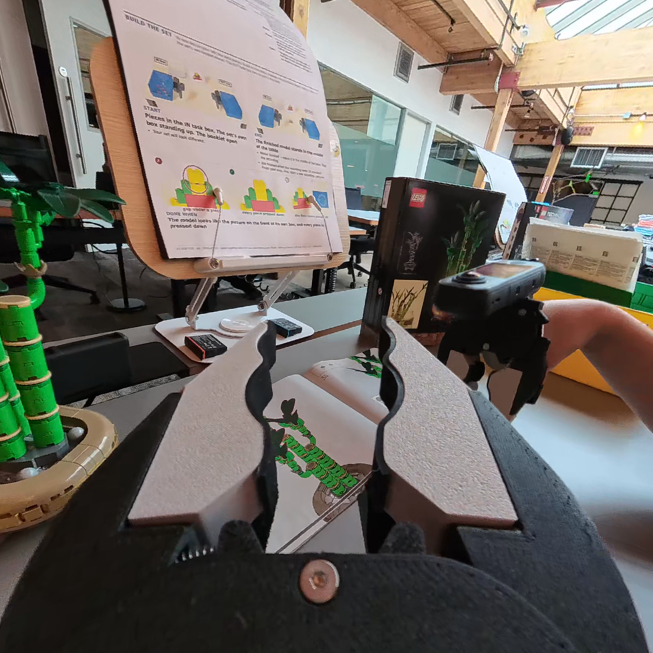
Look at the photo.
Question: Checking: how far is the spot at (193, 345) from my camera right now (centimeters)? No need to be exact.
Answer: The depth is 46cm.

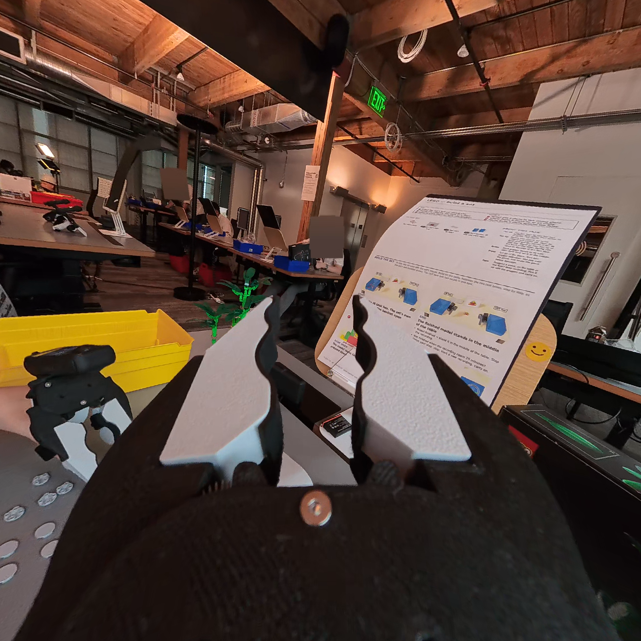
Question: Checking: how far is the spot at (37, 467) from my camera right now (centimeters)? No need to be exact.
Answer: The depth is 37cm.

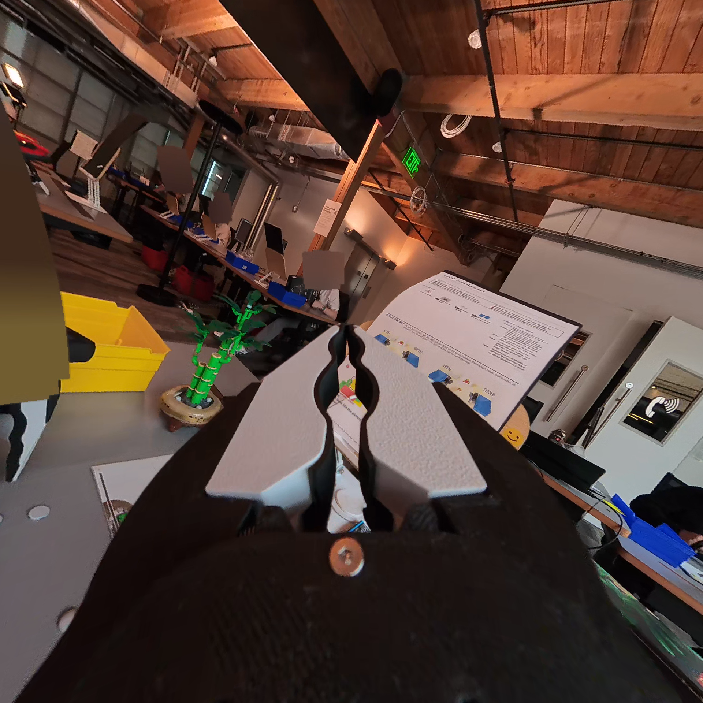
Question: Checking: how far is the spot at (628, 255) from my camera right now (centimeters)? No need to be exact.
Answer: The depth is 336cm.

